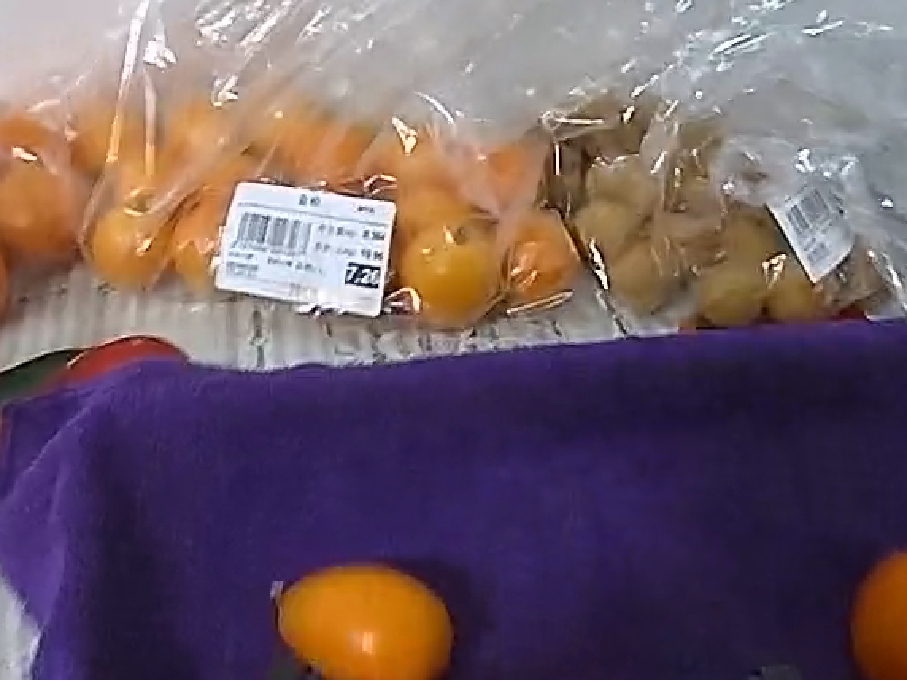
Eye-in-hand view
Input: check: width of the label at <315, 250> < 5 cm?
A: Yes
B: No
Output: A: Yes
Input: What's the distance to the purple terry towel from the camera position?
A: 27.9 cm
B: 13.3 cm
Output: A: 27.9 cm
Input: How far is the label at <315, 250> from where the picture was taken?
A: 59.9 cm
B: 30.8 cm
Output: B: 30.8 cm
